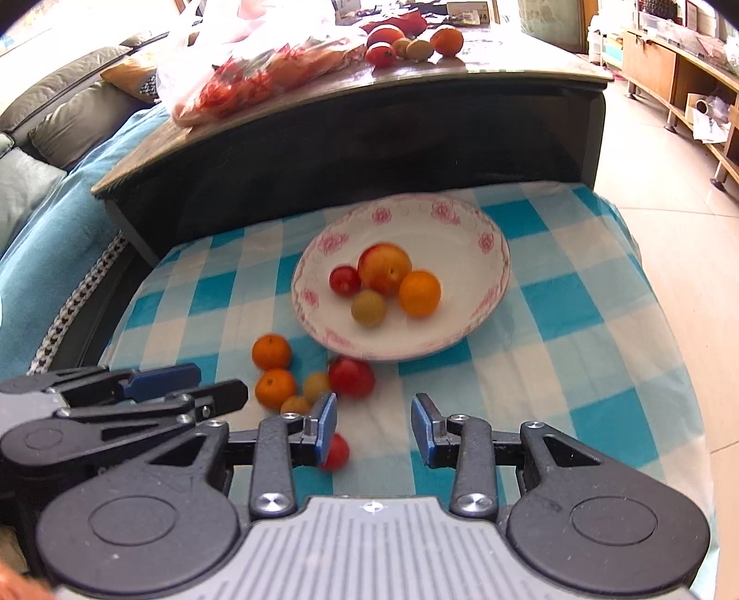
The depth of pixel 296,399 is 23.9 cm.
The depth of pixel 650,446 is 16.1 cm.
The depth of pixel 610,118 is 94.1 cm.
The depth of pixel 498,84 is 24.0 cm.
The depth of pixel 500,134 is 29.2 cm.
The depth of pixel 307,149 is 32.2 cm.
